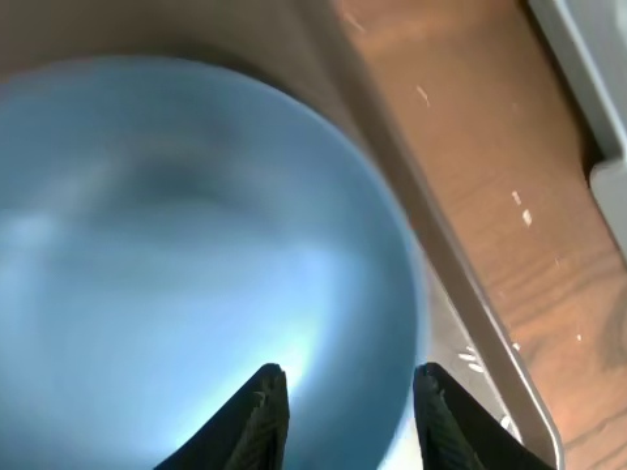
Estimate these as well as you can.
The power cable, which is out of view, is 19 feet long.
From this vantage point, how far off is the spot at pixel (63, 370) (centimetres)? Digits only.

19.8

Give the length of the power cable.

19 feet

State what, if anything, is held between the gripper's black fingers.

Nothing is clearly gripped, though the fingers are over the rim of a blue bowl.

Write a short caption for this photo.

Blue bowl seen from above

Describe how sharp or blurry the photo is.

Soft and blurry overall

